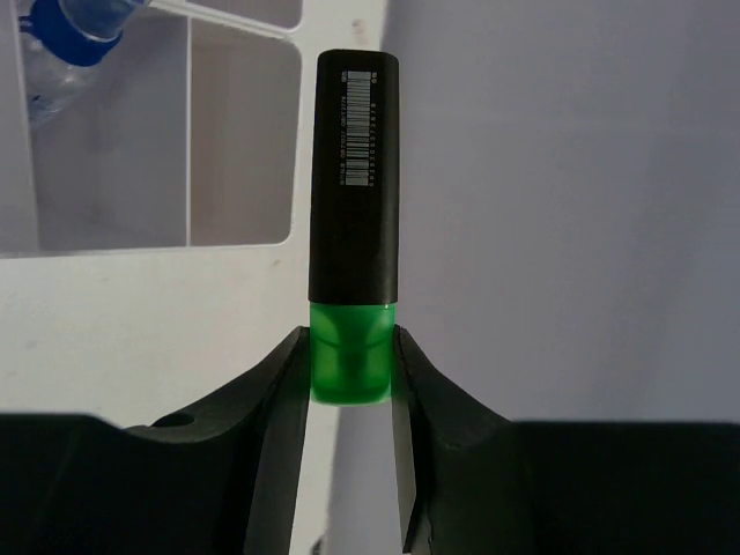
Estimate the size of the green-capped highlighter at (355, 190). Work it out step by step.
Real size ≈ 10.3 cm
Opposite edges: (350, 404), (359, 51)
Size in the image = √((359 - 350)² + (404 - 51)²) = 353 px
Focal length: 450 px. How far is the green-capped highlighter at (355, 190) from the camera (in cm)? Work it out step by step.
Depth = focal length × real size / size in the image = 450 × 10.3 / 353 = 13.1 cm
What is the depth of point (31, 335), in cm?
25.7
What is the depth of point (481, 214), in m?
0.555
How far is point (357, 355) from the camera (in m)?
0.135
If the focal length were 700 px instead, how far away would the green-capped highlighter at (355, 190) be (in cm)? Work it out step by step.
Depth = focal length × real size / size in the image = 700 × 10.3 / 353 = 20.4 cm
